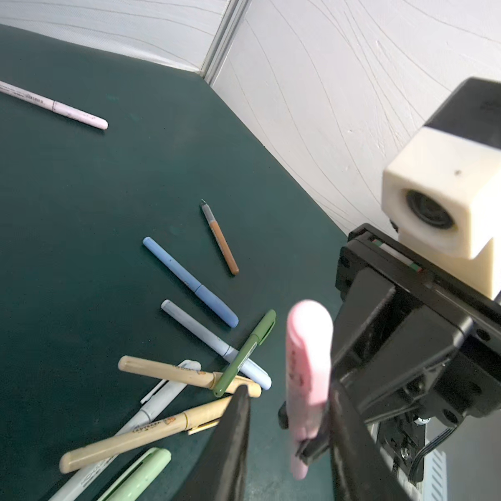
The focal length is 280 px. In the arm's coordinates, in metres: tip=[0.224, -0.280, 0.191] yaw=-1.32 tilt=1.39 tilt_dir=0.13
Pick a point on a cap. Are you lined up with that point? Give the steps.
Cap: pixel (307, 368)
Going straight down, the gripper lands at: (285, 402)
Offset right in the image ≈ -0.008 m, ignoring height (the point only appears right of the landing spot because of the viewpoint)
Offset up in the image ≈ -0.001 m
Image right, in the arm's axes = (cos(yaw), sin(yaw)) = (cos(-1.32), sin(-1.32)) = (0.248, -0.969)
Image up, in the arm's axes = (-sin(yaw), cos(yaw)) = (0.969, 0.248)
Move = offset right × image right + offset up × image up = -0.008 × (0.248, -0.969) + (-0.001) × (0.969, 0.248) = (-0.003, 0.008) m
Goal = tip + move = (0.224, -0.280) + (-0.003, 0.008) = (0.221, -0.272) m
Length of the move = √((-0.003)² + 0.008²) = 0.009 m
Lined up (within 0.02 m)? 0.009 < 0.02, so yes
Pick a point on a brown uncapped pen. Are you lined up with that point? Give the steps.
Brown uncapped pen: pixel (220, 238)
Going straight down, the gripper lands at: (285, 402)
Offset right in the image ≈ 0.011 m, ignoring height (the point only appears left of the landing spot because of the viewpoint)
Offset up in the image ≈ 0.264 m
Image right, in the arm's axes = (cos(yaw), sin(yaw)) = (cos(-1.32), sin(-1.32)) = (0.248, -0.969)
Image up, in the arm's axes = (-sin(yaw), cos(yaw)) = (0.969, 0.248)
Move = offset right × image right + offset up × image up = 0.011 × (0.248, -0.969) + 0.264 × (0.969, 0.248) = (0.259, 0.055) m
Goal = tip + move = (0.224, -0.280) + (0.259, 0.055) = (0.483, -0.225) m
Length of the move = √(0.259² + 0.055²) = 0.265 m
Lined up (within 0.02 m)? 0.265 ≥ 0.02, so no
